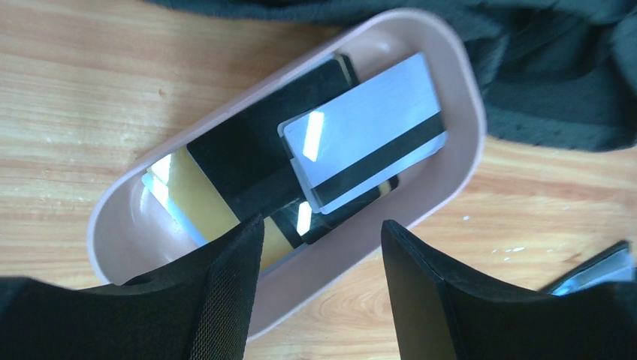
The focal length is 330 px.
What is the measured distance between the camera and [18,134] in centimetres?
14.4

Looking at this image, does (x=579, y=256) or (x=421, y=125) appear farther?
(x=579, y=256)

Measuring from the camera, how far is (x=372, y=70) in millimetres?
175

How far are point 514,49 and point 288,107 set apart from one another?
14.7cm

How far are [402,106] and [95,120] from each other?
0.153 metres

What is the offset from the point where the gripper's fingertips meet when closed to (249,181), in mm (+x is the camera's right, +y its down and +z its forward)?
(-37, -19, 16)

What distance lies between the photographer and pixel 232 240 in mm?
113

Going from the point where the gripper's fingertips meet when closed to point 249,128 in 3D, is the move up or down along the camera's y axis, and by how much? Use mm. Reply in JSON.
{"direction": "up", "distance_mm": 45}

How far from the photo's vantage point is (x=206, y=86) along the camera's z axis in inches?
6.37

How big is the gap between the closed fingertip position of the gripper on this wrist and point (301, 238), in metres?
0.040

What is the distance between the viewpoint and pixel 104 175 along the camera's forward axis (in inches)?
6.28

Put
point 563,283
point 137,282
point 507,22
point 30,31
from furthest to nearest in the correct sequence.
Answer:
point 563,283 → point 507,22 → point 30,31 → point 137,282

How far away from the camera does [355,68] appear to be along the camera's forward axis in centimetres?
17.2

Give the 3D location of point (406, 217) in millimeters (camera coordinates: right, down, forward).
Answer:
(44, 19, 176)

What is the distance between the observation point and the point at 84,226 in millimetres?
163

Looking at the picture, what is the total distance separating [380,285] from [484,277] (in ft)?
0.527

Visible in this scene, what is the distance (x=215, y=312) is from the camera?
0.287 feet

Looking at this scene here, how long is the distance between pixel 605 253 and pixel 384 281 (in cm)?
23.6

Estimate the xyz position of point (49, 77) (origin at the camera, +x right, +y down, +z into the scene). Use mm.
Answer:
(-121, -47, 141)

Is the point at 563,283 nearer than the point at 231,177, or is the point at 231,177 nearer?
the point at 231,177

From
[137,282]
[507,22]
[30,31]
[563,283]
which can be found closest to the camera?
[137,282]

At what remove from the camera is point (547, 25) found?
174 mm

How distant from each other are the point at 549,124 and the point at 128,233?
0.917 ft

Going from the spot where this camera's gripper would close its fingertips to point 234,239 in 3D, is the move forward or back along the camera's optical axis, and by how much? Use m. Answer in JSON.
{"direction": "back", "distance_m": 0.037}

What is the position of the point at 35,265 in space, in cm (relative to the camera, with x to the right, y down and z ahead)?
(-14.5, 4.1, 16.2)

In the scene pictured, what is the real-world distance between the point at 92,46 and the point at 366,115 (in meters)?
0.131
